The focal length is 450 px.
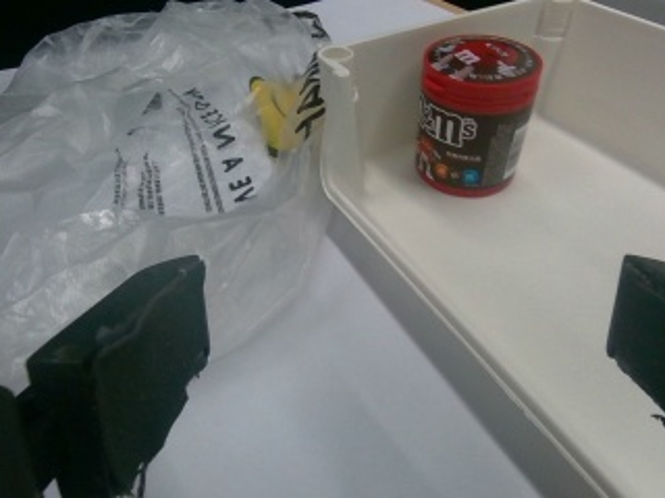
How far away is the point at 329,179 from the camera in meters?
0.24

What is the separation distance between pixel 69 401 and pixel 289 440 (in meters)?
0.13

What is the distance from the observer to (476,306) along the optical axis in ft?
0.71

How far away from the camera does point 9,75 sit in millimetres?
411

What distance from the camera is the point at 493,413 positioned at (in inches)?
7.19

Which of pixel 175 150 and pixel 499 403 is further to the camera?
pixel 175 150

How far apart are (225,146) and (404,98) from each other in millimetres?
127

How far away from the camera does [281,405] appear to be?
19.1 centimetres

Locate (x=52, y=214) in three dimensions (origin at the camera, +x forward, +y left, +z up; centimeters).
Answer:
(22.5, 13.2, 1.6)

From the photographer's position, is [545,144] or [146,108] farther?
[146,108]

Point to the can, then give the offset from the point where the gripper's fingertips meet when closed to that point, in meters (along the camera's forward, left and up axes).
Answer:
(474, 115), offset (0.118, -0.056, 0.076)

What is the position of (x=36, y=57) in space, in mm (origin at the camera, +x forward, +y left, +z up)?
(388, 242, 158)

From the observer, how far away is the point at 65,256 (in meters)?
0.21

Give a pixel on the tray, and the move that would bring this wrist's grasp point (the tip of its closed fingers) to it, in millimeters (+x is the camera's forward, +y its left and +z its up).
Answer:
[657, 133], offset (155, -187, 79)

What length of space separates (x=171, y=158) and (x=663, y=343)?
0.30 meters

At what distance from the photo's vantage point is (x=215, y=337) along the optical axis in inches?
7.65

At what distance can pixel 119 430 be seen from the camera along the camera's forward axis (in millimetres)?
65

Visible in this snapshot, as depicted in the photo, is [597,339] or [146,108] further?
[146,108]

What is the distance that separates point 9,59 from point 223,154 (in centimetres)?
27.6
